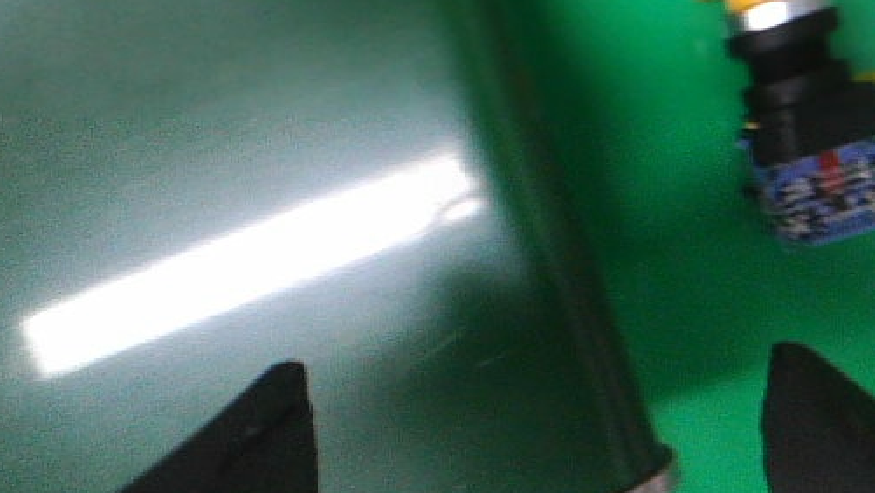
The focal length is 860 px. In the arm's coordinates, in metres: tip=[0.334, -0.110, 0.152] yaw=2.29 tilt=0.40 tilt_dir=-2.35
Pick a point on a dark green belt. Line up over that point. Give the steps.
Dark green belt: pixel (257, 187)
Spot straight below the gripper: (560, 346)
Offset right in the picture ≈ -0.064 m
Offset up in the picture ≈ 0.036 m
Picture right, in the arm's axes = (cos(yaw), sin(yaw)) = (cos(2.29), sin(2.29)) = (-0.659, 0.752)
Picture up, in the arm's axes = (-sin(yaw), cos(yaw)) = (-0.752, -0.659)
Move = offset right × picture right + offset up × picture up = -0.064 × (-0.659, 0.752) + 0.036 × (-0.752, -0.659) = (0.015, -0.072) m
New position = tip + move = (0.334, -0.110) + (0.015, -0.072) = (0.349, -0.182) m
Distance to move = √(0.015² + (-0.072)²) = 0.074 m
Lined up to begin with (within 0.02 m)? 0.074 ≥ 0.02, so no
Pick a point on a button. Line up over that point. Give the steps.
Button: pixel (802, 91)
Spot straight below the gripper: (560, 346)
Offset right in the picture ≈ 0.063 m
Offset up in the picture ≈ 0.059 m
Picture right, in the arm's axes = (cos(yaw), sin(yaw)) = (cos(2.29), sin(2.29)) = (-0.659, 0.752)
Picture up, in the arm's axes = (-sin(yaw), cos(yaw)) = (-0.752, -0.659)
Move = offset right × picture right + offset up × picture up = 0.063 × (-0.659, 0.752) + 0.059 × (-0.752, -0.659) = (-0.086, 0.008) m
New position = tip + move = (0.334, -0.110) + (-0.086, 0.008) = (0.248, -0.102) m
Distance to move = √((-0.086)² + 0.008²) = 0.086 m
Lined up to begin with (within 0.02 m)? 0.086 ≥ 0.02, so no
